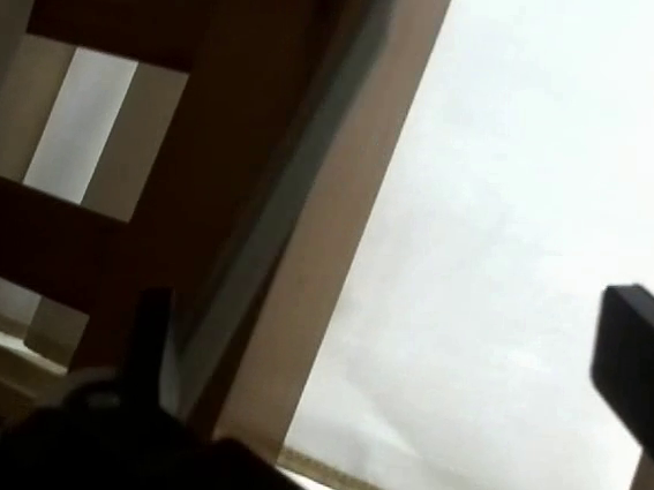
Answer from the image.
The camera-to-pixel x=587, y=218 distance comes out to 333 millimetres.
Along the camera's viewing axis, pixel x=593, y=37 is 347 millimetres out.
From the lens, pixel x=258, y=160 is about 300 millimetres away.
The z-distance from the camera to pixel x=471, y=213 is 343 millimetres.
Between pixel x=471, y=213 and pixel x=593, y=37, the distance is 86 millimetres.
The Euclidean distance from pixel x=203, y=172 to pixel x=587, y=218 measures 146 millimetres.
